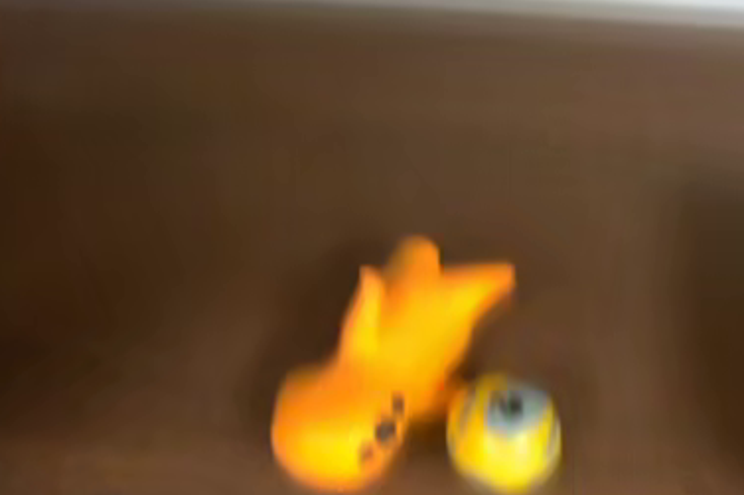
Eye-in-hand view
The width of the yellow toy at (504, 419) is 5.5 centimetres.
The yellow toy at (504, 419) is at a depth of 31.1 centimetres.
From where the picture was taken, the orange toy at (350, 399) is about 31.0 centimetres away.
